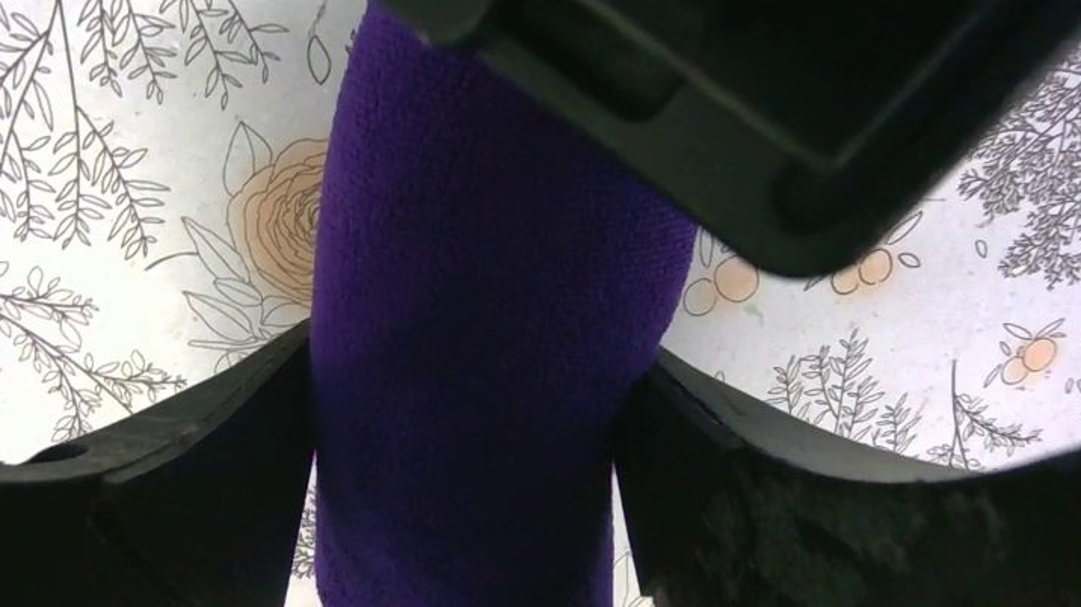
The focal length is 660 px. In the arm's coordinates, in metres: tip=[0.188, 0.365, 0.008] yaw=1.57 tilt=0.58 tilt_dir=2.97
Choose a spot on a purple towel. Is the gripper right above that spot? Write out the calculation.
Purple towel: pixel (505, 252)
Going straight down, the gripper lands at: (461, 328)
Error right in the picture ≈ 0.002 m
Error up in the picture ≈ 0.034 m
Picture right, in the arm's axes = (cos(yaw), sin(yaw)) = (cos(1.57), sin(1.57)) = (0.001, 1.000)
Picture up, in the arm's axes = (-sin(yaw), cos(yaw)) = (-1.000, 0.001)
Move = error right · picture right + error up · picture up = 0.002 · (0.001, 1.000) + 0.034 · (-1.000, 0.001) = (-0.034, 0.002) m
Target = tip + move = (0.188, 0.365) + (-0.034, 0.002) = (0.154, 0.367) m
Distance to move = √((-0.034)² + 0.002²) = 0.034 m
Lined up (within 0.02 m)? 0.034 ≥ 0.02, so no
